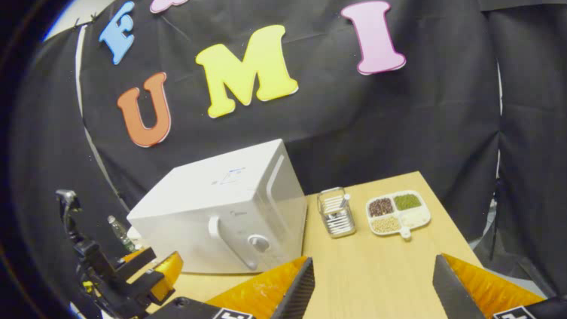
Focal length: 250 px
Question: Can you tell if the surface at (301, 83) is more than 170 cm away from the camera?
(A) No
(B) Yes
Answer: A

Question: Can you tell if the surface at (376, 142) is more than 40 cm away from the camera?
(A) No
(B) Yes
Answer: B

Question: Can you tell if the surface at (217, 84) is more than 200 cm away from the camera?
(A) No
(B) Yes
Answer: A

Question: Can you tell if the surface at (525, 182) is more than 24 cm away from the camera?
(A) No
(B) Yes
Answer: B

Question: Can you tell if the surface at (382, 129) is more than 200 cm away from the camera?
(A) Yes
(B) No
Answer: B

Question: Can you tell if the surface at (339, 317) is more than 70 cm away from the camera?
(A) No
(B) Yes
Answer: A

Question: Checking: how far is the surface at (439, 151) from my camera right now?
(A) 36 cm
(B) 76 cm
(C) 160 cm
(D) 335 cm
Answer: B

